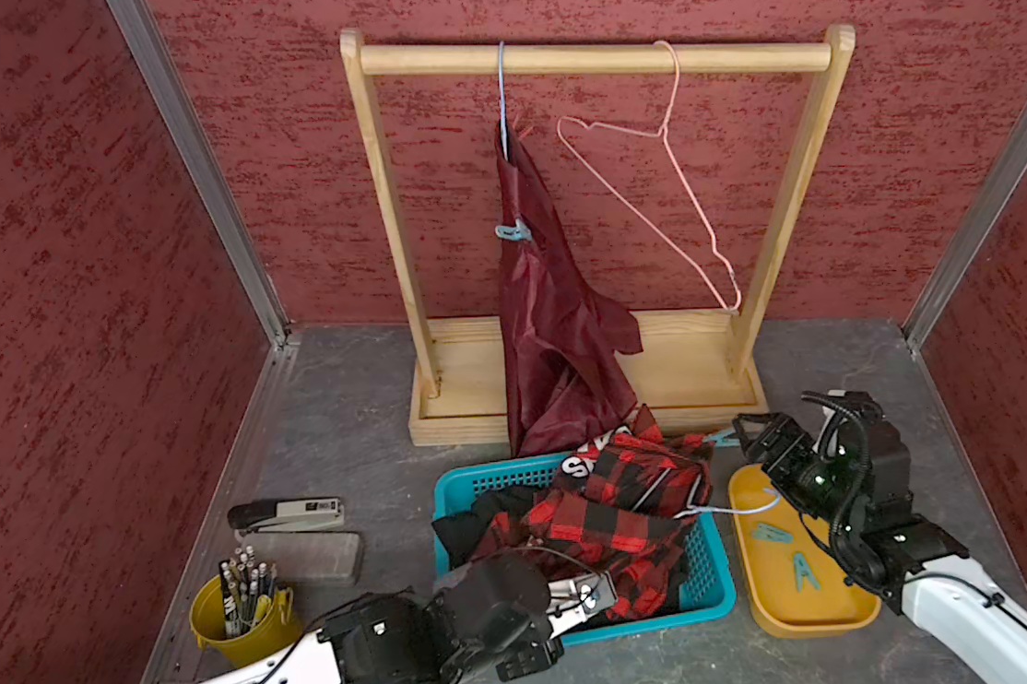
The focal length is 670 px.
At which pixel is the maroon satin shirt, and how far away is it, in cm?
(564, 385), 95.7 cm
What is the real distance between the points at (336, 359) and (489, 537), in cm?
51.6
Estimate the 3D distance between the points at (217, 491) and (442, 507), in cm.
43.5
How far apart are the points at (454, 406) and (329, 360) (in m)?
0.26
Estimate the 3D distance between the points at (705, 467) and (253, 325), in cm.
86.8
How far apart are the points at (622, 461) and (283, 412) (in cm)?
60.0
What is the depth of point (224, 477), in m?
1.08
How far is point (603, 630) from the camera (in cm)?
76.9
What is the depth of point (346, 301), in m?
1.22
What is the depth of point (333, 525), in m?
0.96
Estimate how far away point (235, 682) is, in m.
0.47
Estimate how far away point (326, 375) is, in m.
1.16
